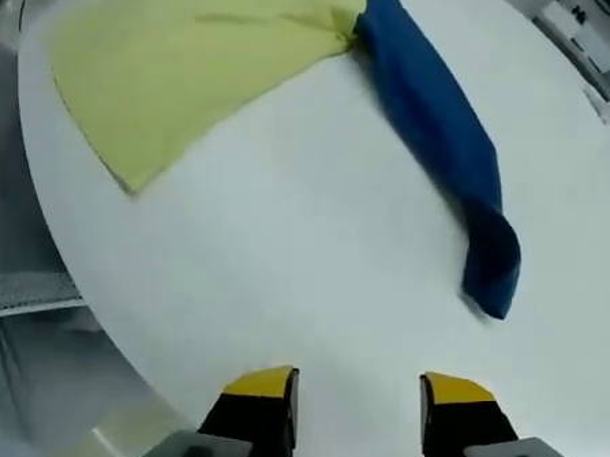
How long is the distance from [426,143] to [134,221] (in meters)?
0.21

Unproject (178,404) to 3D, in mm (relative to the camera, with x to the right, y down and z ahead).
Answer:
(-71, 89, 121)

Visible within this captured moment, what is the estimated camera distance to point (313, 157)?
0.18 meters

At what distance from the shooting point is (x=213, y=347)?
13.5 centimetres

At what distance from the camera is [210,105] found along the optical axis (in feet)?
0.60

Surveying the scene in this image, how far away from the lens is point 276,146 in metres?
0.18

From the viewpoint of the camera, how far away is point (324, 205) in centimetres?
17.3

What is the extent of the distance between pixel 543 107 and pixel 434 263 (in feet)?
1.20

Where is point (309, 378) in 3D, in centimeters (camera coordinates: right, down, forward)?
(0.0, 7.8, 13.7)

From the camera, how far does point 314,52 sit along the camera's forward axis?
21.8 cm

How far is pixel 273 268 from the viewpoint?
0.15 metres

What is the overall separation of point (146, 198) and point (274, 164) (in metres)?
0.08

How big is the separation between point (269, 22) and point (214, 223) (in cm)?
20.4

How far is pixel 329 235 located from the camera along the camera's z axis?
0.17m

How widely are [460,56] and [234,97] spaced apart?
28.4 centimetres

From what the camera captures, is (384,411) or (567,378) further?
(567,378)

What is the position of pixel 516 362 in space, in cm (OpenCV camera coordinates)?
(15.4, 10.1, 15.6)

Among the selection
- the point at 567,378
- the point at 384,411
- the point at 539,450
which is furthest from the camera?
the point at 567,378

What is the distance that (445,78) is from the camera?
0.24 metres

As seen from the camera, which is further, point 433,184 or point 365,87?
point 365,87

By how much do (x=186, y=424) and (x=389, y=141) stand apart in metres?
0.23

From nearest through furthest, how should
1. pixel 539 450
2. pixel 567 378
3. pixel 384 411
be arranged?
pixel 539 450
pixel 384 411
pixel 567 378
